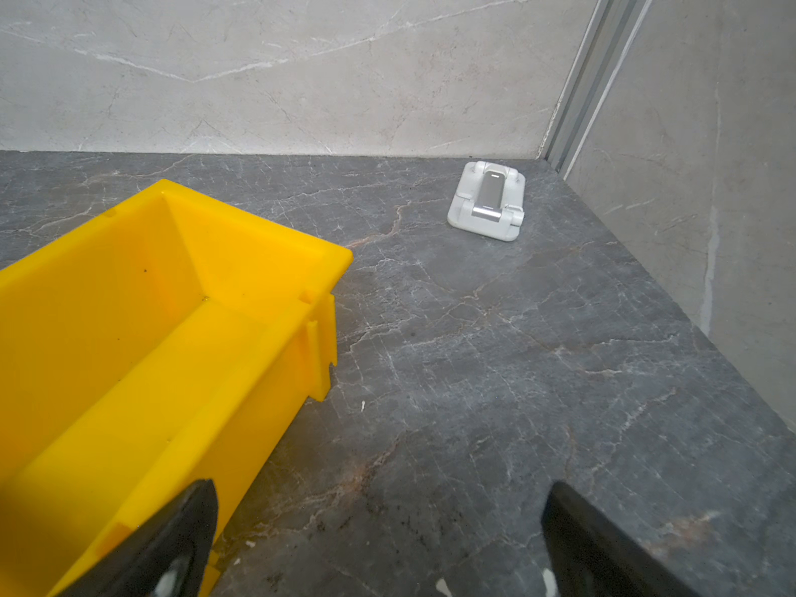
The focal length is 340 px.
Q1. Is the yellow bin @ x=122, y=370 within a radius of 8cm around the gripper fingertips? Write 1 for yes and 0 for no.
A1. 0

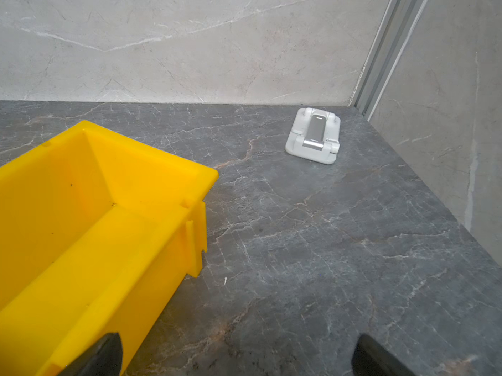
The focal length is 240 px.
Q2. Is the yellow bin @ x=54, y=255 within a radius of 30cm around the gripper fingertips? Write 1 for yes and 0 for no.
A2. 1

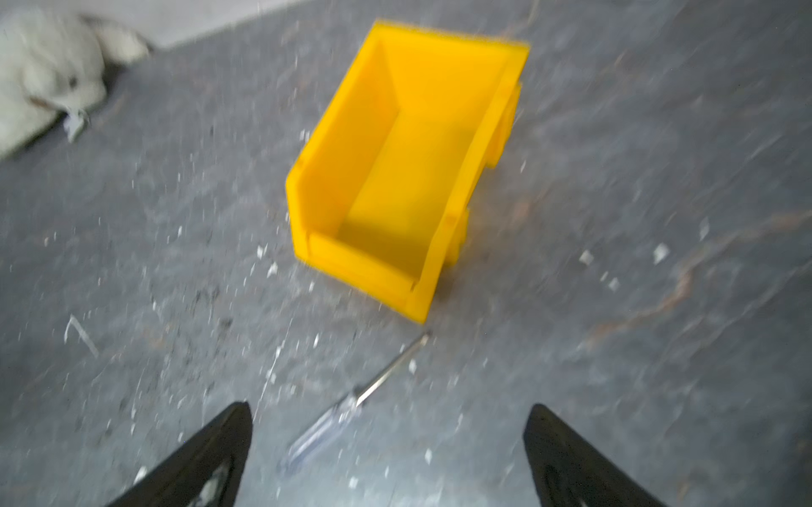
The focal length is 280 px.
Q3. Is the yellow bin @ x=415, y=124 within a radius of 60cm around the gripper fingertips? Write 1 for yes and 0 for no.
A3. 1

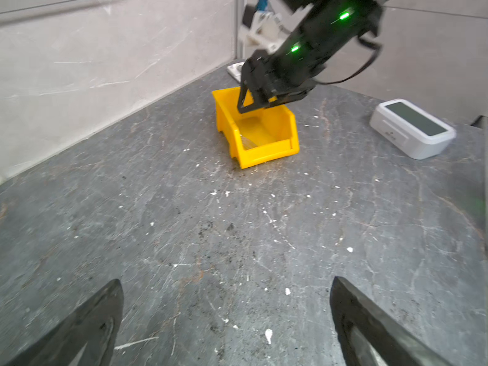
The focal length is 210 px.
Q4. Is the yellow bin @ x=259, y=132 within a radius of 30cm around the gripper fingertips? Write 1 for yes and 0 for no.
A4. 0

